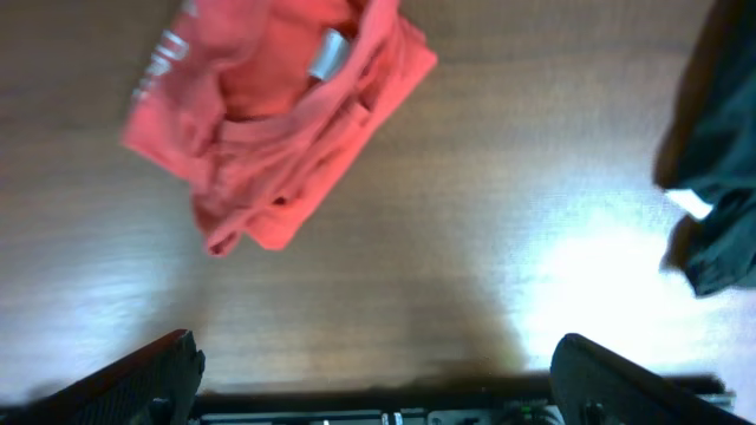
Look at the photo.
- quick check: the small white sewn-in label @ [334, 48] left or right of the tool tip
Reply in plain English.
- I'm going with left.
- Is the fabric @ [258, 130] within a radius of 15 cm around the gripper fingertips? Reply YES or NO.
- NO
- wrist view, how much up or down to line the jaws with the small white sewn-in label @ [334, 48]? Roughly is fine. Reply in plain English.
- Move 6 cm up.
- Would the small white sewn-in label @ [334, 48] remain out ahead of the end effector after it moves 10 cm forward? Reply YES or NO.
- YES
